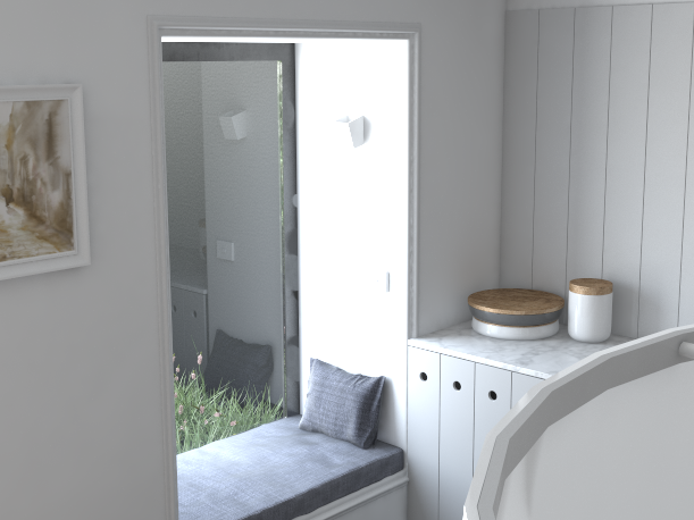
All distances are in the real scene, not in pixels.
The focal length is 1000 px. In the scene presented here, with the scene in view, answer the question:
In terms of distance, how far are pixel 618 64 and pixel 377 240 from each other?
42.0 inches

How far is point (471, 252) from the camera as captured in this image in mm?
3892

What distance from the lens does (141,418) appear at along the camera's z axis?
286 cm

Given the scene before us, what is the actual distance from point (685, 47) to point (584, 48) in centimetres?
39

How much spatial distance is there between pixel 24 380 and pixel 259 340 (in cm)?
146

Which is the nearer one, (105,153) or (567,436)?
(567,436)

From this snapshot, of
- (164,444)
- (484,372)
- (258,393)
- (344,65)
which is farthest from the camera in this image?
(258,393)

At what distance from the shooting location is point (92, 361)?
271 cm

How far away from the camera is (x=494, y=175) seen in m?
3.93

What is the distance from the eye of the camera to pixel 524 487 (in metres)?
0.28

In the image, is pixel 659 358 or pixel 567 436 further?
pixel 659 358

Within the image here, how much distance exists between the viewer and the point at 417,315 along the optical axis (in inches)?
145

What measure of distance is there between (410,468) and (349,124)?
130 cm

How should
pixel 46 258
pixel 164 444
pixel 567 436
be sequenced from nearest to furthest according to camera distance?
1. pixel 567 436
2. pixel 46 258
3. pixel 164 444

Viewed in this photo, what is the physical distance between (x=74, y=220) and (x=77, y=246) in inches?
2.7

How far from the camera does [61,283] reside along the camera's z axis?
2.61m

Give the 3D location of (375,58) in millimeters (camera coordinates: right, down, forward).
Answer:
(100, -726, 3594)

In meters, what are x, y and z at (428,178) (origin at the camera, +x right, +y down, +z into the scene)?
(0.30, -0.30, 3.64)

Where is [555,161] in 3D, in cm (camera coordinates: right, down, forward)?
(79, -37, 379)

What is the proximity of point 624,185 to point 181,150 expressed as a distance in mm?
1593

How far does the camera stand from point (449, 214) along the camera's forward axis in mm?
3756

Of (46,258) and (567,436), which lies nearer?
(567,436)

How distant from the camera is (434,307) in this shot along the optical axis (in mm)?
3767
